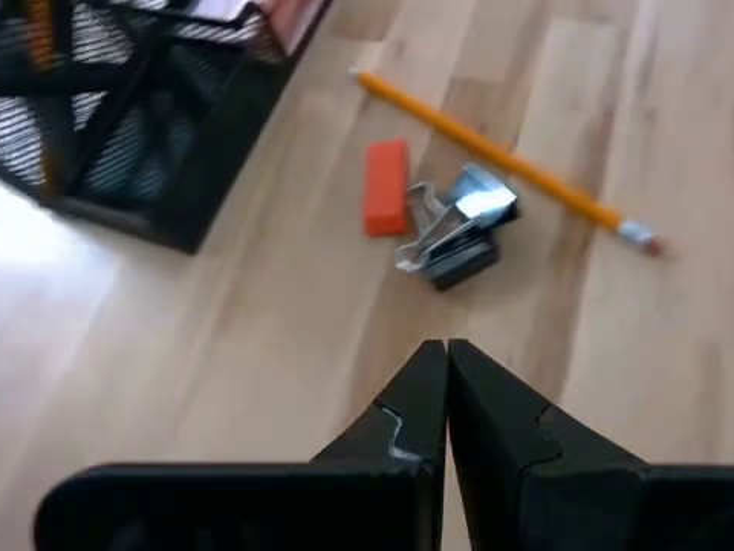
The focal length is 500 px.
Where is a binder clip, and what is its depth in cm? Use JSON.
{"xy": [453, 251], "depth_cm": 21.3}
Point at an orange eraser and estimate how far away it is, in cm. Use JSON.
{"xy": [384, 201], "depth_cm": 22.8}
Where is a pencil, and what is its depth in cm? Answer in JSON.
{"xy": [609, 219], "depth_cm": 20.9}
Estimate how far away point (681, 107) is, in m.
0.226
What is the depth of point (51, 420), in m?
0.214
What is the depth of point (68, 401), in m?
0.216
